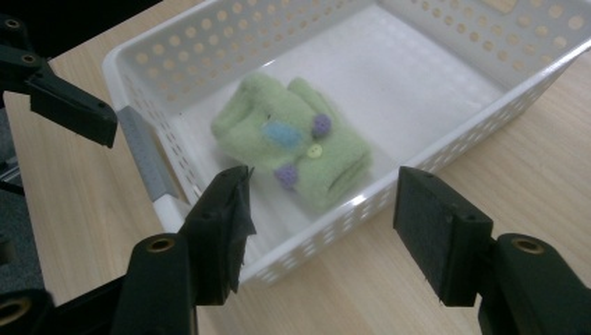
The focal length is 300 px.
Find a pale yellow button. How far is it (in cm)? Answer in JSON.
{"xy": [314, 150], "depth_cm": 21.9}
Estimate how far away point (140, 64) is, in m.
0.249
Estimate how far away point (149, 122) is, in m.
0.224
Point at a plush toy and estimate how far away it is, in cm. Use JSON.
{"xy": [279, 129], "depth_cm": 21.0}
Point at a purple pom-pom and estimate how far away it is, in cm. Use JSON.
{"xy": [322, 123], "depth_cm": 21.6}
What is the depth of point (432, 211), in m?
0.079
